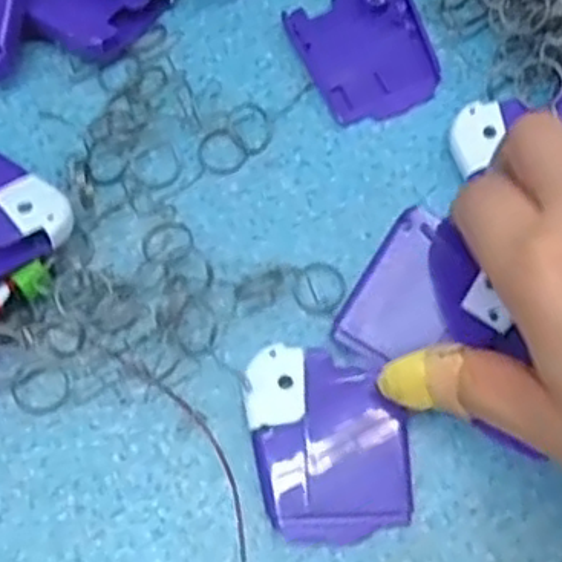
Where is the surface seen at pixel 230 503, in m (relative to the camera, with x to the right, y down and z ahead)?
(-0.016, 0.071, 0.287)

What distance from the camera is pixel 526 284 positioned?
0.769ft

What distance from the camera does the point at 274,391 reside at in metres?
0.29

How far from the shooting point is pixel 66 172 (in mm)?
325

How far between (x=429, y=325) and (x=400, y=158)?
70mm

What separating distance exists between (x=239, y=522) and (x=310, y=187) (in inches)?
4.74

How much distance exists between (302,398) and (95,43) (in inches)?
6.05

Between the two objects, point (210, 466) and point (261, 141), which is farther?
point (261, 141)

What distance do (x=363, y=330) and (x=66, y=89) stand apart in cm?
14.9

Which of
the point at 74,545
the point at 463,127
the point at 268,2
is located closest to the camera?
the point at 74,545

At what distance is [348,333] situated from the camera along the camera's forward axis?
0.969ft

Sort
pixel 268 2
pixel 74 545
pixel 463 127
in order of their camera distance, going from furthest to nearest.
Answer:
pixel 268 2 > pixel 463 127 > pixel 74 545

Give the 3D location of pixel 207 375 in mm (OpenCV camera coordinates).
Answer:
(-24, 32, 299)

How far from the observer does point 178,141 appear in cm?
32.9

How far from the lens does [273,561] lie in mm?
281

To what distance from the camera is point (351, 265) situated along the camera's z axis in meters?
0.31

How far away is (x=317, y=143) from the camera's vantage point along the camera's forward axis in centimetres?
33.1

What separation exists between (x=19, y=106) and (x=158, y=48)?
5.8 cm

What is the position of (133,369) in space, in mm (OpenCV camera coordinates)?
(-49, 29, 298)

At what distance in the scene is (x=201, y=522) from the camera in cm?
28.5

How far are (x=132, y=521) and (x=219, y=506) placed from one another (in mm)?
28

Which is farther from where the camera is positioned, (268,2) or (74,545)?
(268,2)

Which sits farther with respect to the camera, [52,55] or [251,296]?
[52,55]
